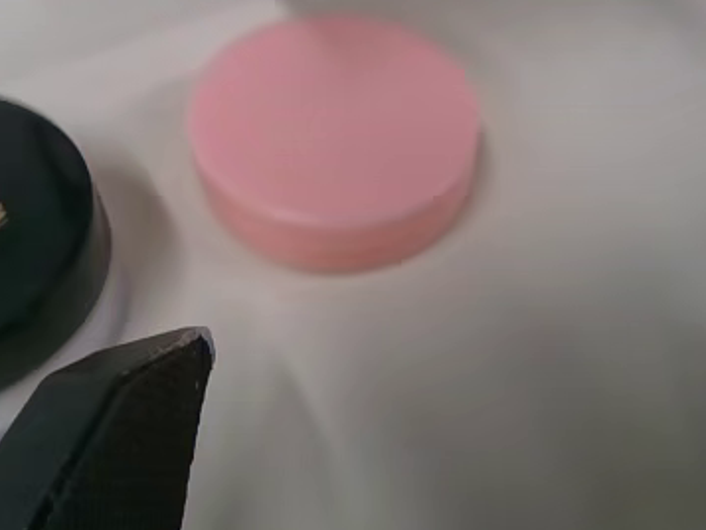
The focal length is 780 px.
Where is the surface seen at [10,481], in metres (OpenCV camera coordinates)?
(-0.027, 0.017, 0.063)

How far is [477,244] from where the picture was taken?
15.8cm

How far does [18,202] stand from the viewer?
0.124m

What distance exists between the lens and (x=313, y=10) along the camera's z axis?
0.194m

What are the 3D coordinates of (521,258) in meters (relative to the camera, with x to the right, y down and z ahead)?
(0.034, -0.001, 0.155)

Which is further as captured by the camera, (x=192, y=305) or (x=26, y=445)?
(x=192, y=305)

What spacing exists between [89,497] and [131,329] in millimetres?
82

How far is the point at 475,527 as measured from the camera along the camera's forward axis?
12.3 centimetres

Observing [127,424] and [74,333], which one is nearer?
[127,424]

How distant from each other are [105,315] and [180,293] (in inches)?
0.60

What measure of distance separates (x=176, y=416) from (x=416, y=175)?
74 millimetres

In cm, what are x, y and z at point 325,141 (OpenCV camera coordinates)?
(-0.5, -2.3, 14.8)

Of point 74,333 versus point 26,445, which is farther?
point 74,333

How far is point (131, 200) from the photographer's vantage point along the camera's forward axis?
0.533 feet

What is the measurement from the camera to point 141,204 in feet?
0.531

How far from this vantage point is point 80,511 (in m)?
0.064

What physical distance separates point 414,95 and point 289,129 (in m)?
0.026

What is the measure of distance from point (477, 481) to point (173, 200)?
0.084 m

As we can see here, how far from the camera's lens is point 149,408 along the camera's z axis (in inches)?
3.16

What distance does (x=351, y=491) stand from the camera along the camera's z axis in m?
0.128

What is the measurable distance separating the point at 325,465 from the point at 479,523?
2.7cm
